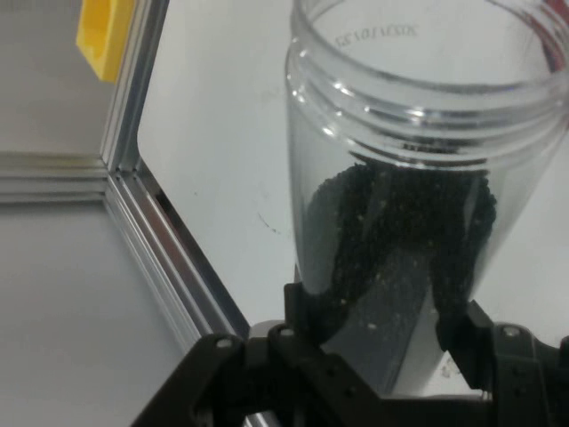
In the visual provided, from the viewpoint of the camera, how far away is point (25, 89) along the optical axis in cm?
114.0

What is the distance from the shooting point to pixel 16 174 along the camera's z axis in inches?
33.17

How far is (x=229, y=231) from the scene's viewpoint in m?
0.567

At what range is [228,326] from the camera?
2.380 feet

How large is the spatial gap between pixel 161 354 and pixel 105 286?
0.464 ft

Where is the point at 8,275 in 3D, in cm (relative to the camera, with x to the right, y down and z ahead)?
(-37.7, 8.5, 74.1)

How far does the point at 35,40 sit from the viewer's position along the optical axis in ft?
4.329

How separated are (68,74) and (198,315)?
31.43 inches

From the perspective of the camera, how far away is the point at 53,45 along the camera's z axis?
133.3 cm

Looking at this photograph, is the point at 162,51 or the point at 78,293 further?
the point at 78,293

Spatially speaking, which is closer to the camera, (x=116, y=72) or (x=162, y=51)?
(x=162, y=51)

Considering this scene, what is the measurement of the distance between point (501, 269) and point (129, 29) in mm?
697

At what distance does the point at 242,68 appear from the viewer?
0.533 m

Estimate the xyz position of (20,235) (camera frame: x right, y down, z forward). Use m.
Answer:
(-0.393, 0.033, 0.810)

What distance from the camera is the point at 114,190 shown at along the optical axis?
0.908 metres

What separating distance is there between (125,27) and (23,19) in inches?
28.31

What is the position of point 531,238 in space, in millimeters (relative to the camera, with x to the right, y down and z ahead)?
(140, 15, 309)

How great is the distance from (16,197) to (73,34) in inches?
29.27

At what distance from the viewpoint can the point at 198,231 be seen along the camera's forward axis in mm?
620

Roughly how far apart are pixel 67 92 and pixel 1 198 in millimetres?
430

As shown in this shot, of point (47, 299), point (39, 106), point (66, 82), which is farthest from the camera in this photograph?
point (66, 82)

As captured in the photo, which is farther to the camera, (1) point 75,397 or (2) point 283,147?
(1) point 75,397

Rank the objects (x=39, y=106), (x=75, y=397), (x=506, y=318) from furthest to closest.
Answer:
(x=39, y=106), (x=75, y=397), (x=506, y=318)
